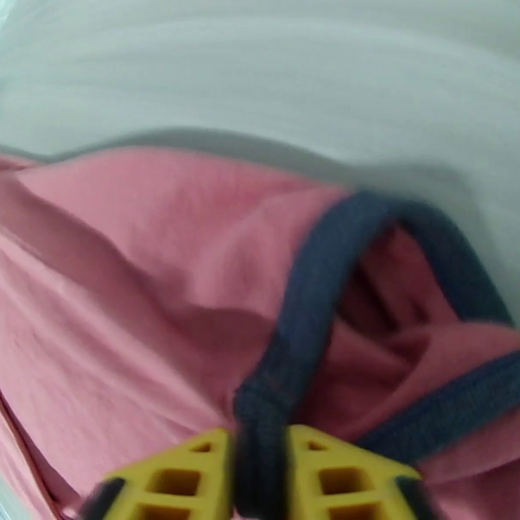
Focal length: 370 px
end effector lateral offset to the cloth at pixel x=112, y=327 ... Left: 6.5 centimetres.
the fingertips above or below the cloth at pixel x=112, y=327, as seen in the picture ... Below.
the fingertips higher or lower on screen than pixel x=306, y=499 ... Higher.
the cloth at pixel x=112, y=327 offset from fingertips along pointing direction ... 5.3 centimetres.
